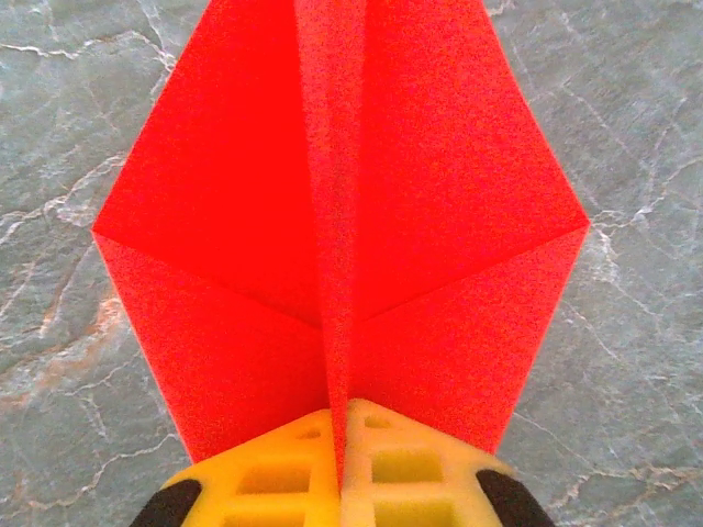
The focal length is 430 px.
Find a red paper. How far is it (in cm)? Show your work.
Pixel: (303, 180)
Endpoints: (96, 234), (583, 234)
Apparent size = 583 − 96 = 487 px
Actual size ≈ 10.2 cm
Distance from the camera = focal length × actual size ÷ apparent size = 430 × 10.2 ÷ 487 = 9.0 cm
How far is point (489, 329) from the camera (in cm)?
8.9
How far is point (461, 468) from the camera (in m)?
0.064
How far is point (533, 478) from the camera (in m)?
0.104
